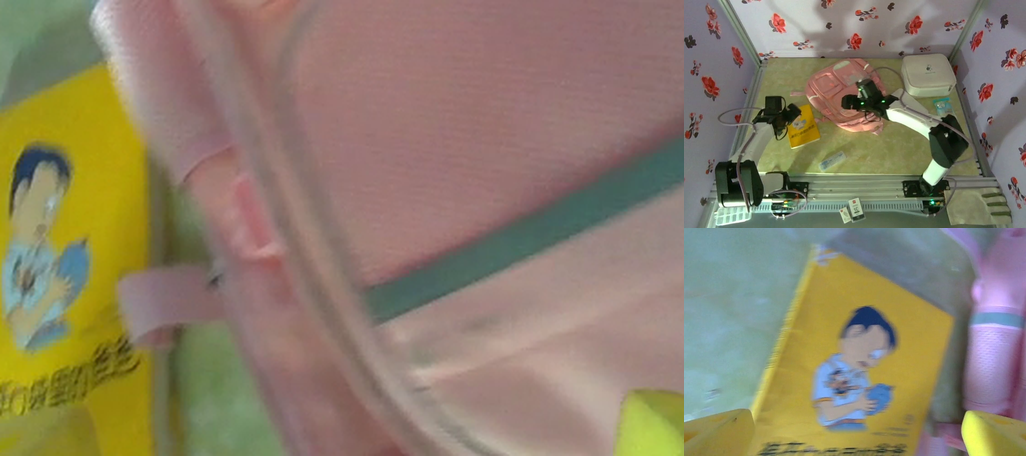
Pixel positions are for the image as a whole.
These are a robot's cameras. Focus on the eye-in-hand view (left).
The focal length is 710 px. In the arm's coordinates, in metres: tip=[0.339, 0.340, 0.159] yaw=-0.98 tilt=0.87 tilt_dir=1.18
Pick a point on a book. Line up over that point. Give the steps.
Book: pixel (55, 263)
Where the gripper would land: (543, 391)
Gap right in the image ~ -0.247 m
Gap up in the image ~ 0.049 m
Image right, in the arm's axes = (cos(yaw), sin(yaw)) = (cos(-0.98), sin(-0.98)) = (0.557, -0.830)
Image up, in the arm's axes = (-sin(yaw), cos(yaw)) = (0.830, 0.557)
Move = gap right * image right + gap up * image up = -0.247 * (0.557, -0.830) + 0.049 * (0.830, 0.557) = (-0.097, 0.232) m
New position = tip + move = (0.339, 0.340) + (-0.097, 0.232) = (0.242, 0.572) m
Distance to move = sqrt((-0.097)**2 + 0.232**2) = 0.251 m
Lined up before moving (within 0.02 m)? 0.251 >= 0.02, so no
